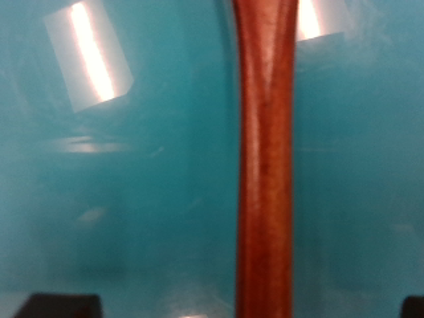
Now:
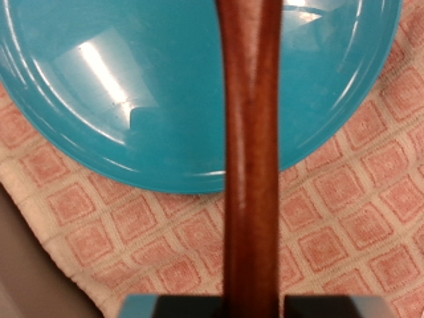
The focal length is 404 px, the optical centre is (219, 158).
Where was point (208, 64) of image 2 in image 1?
[191, 136]
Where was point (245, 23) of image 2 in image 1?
moved
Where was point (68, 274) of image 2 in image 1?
out of view
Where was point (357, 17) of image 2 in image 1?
out of view
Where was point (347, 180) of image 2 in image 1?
out of view
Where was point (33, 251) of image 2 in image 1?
out of view
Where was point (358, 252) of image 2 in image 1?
out of view
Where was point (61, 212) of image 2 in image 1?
out of view
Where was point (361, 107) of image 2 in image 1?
out of view
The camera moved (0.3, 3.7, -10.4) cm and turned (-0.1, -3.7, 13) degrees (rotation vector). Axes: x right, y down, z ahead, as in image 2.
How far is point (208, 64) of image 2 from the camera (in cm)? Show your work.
Same point in image 1: (191, 136)
Lens distortion: small
With the camera's turn undone = (191, 136) rotated by (0.1, 3.7, -13) degrees = (213, 139)
Parallax in y = 139 - 64 = 75 px
Pixels from centre = 139 - 158 = -19 px
Depth = (focal length * move down - pixels from centre * move ahead) / parallax = (404 * 3.7 - (-19) * (-10.4)) / 75 = (1494.8 - 197.6) / 75 = 1297.2 / 75 = 17.3 cm
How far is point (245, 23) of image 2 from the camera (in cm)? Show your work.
Same point in image 1: it moved, so can't triangulate
Depth by eye ~ 7.9 cm
